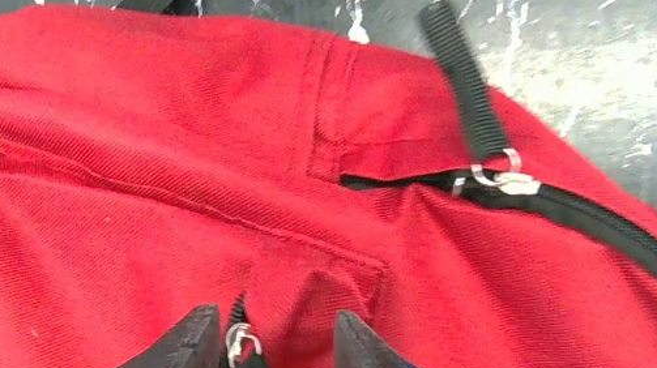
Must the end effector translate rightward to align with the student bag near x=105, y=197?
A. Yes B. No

B

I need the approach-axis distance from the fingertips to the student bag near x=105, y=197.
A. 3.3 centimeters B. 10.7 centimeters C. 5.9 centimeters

C

